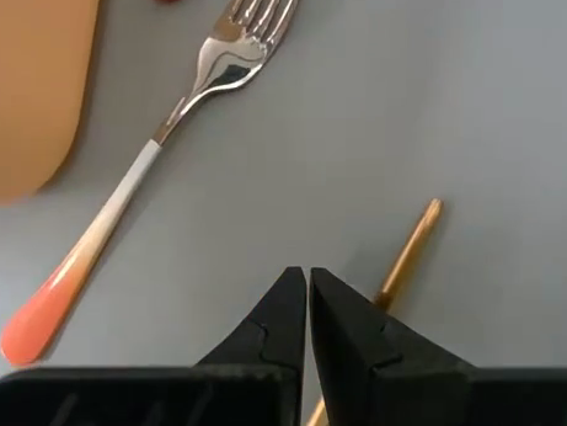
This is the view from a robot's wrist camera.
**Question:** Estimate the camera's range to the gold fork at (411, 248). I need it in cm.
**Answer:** 11.2 cm

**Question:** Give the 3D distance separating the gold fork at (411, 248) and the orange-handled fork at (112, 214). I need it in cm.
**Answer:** 9.4 cm

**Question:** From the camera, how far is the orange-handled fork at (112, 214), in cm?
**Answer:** 12.9 cm

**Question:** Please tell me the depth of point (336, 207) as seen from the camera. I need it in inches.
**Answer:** 4.6 in

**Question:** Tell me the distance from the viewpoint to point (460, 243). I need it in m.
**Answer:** 0.109 m

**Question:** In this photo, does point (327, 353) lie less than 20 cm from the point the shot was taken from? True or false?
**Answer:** True

